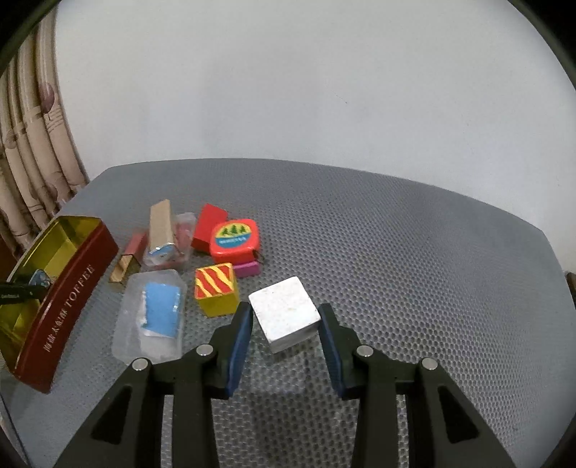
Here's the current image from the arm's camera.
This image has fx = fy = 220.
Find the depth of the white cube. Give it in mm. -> 114 mm
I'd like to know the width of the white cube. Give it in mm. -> 31 mm
